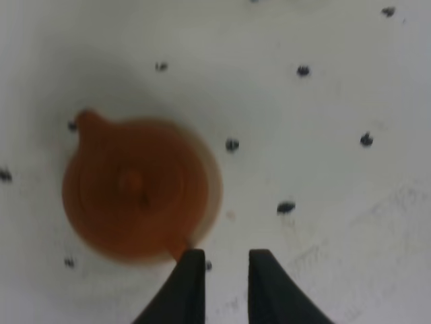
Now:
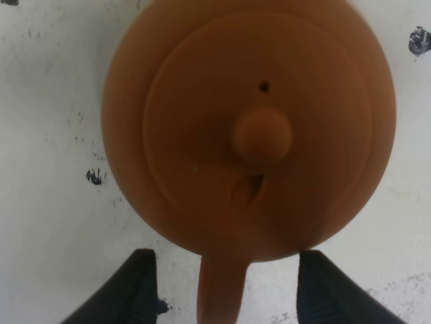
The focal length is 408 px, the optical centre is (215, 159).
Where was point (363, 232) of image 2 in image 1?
[236, 270]
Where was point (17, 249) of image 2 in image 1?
out of view
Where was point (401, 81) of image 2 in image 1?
[227, 181]
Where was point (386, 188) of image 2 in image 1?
[239, 241]
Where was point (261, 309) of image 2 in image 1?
out of view
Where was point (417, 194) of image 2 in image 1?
[258, 239]
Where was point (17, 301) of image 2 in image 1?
out of view
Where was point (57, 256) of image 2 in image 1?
out of view
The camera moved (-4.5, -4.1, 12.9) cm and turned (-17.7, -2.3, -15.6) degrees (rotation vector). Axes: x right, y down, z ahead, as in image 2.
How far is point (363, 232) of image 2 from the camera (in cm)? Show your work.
In image 1: (236, 270)
Lens distortion: small
Without the rotation = (236, 270) rotated by (17.7, 2.3, 15.6) degrees = (239, 147)
Shift in x = 239 - 363 = -124 px
Pixels from centre = 239 - 215 = 24 px
Depth = (focal length * move right - pixels from centre * move ahead) / shift = (408 * (-4.5) - 24 * 12.9) / (-124) = (-1836 - 309.6) / (-124) = -2145.6 / (-124) = 17.3 cm
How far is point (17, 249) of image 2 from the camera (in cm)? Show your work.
In image 1: out of view, so can't triangulate
Depth ~ 17.3 cm
